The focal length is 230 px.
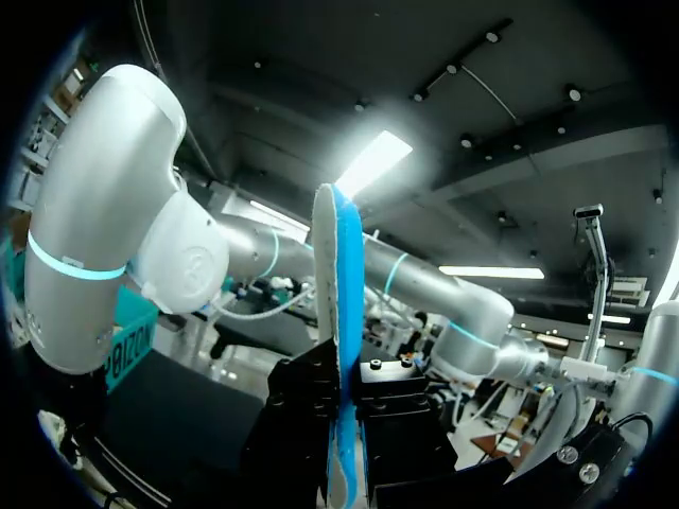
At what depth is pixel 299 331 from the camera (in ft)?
6.65

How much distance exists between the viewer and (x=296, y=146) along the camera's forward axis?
3081 millimetres

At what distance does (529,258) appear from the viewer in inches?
122.27

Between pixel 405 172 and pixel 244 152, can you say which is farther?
pixel 244 152

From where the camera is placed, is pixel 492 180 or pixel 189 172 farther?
pixel 189 172

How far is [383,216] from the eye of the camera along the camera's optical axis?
386.8 cm

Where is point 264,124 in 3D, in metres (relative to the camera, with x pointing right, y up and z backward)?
(-1.226, 2.048, -2.762)

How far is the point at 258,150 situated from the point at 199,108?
1407 millimetres

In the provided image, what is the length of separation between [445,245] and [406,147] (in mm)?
2783

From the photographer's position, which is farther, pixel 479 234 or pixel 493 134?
pixel 479 234

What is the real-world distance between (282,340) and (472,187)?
94.43 inches

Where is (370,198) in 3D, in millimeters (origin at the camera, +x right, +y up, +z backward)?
(417, 1055, -3709)

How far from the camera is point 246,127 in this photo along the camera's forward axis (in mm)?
2948

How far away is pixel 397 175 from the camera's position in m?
2.92

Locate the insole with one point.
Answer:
[337,319]

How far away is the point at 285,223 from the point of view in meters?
4.94

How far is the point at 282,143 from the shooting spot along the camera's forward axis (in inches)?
121.57

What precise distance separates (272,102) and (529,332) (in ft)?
22.32
